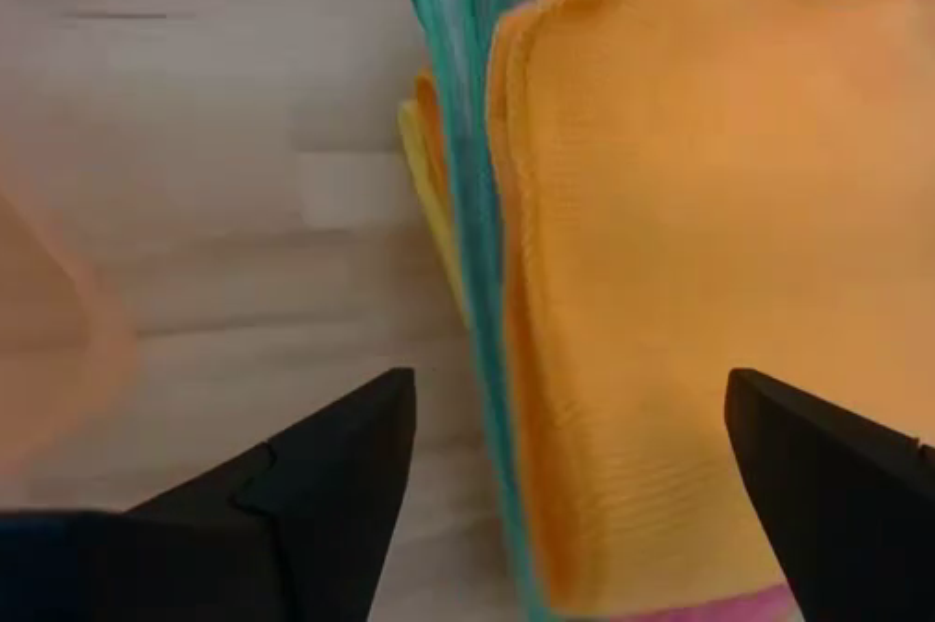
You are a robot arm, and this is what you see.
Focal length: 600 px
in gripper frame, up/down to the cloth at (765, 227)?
up 0.023 m
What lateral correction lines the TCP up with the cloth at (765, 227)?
right 0.045 m
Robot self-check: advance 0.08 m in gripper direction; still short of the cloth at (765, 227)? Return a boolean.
false
